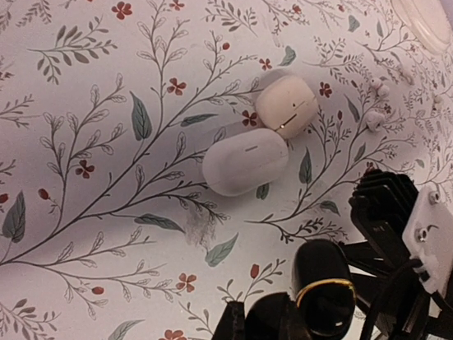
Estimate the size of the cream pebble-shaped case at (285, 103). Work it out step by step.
Physical span ≈ 4.4 cm
Endpoints: (268, 86), (307, 125)
Span in the image = √((307 - 268)² + (125 - 86)²) = 55 px
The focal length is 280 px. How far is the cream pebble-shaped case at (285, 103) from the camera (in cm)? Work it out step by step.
Distance = focal length · physical span / span in the image = 280 · 4.4 / 55 = 22.4 cm
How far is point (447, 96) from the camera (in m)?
0.425
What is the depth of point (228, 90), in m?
0.213
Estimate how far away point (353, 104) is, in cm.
28.3
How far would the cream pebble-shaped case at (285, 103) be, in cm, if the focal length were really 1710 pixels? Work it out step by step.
Distance = focal length · physical span / span in the image = 1710 · 4.4 / 55 = 136.8 cm
